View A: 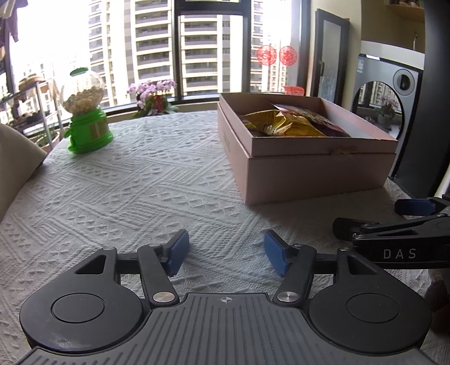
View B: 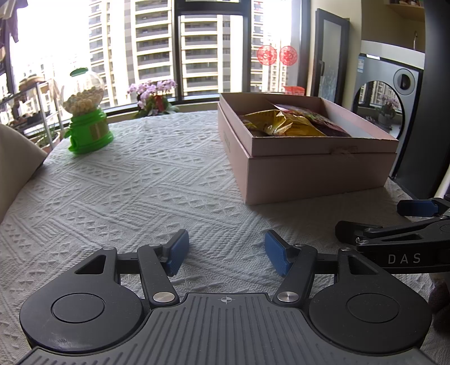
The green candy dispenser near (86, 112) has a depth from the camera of 28 cm.
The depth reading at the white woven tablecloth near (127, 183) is 23 cm.
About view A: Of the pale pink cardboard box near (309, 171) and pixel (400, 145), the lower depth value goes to the pale pink cardboard box near (309, 171).
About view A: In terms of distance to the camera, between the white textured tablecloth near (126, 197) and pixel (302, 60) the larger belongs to pixel (302, 60).
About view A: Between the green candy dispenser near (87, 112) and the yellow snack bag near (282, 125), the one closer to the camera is the yellow snack bag.
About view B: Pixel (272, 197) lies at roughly 20 cm from the camera.
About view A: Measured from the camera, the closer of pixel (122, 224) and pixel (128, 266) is pixel (128, 266).
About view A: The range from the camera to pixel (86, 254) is 14 cm.
